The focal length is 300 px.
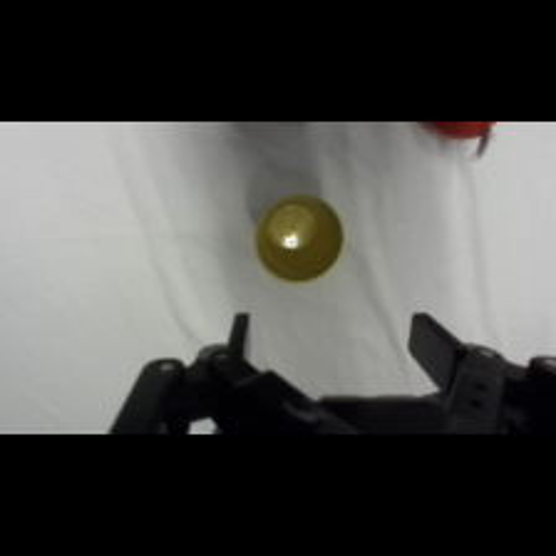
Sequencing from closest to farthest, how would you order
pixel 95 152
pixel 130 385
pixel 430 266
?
1. pixel 95 152
2. pixel 430 266
3. pixel 130 385

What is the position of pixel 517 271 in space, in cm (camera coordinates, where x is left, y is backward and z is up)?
(-28.5, -35.9, 1.2)

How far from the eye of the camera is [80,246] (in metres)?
0.347

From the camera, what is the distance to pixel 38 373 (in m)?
0.397

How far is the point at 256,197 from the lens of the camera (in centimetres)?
33.2

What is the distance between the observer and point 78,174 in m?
0.324

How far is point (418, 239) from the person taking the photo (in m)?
0.347

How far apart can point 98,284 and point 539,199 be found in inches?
20.39

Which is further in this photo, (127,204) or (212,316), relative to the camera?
(212,316)

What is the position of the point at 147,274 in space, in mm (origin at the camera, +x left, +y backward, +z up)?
(157, -358, 9)

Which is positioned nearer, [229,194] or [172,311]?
[229,194]

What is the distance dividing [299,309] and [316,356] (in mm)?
70

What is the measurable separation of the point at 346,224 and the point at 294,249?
0.066 m

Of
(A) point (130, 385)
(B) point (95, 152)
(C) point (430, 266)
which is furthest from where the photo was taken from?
(A) point (130, 385)

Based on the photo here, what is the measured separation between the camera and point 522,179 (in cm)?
32.8

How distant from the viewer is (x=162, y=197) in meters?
0.331

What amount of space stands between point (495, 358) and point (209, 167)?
0.995 ft

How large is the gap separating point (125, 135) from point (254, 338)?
0.269 m

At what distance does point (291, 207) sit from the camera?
1.080 ft

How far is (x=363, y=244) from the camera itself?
1.143 ft

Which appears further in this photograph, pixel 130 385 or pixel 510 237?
pixel 130 385

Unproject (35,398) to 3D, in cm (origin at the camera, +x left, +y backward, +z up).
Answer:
(33.1, -40.8, -15.9)

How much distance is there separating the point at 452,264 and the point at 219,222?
278 millimetres
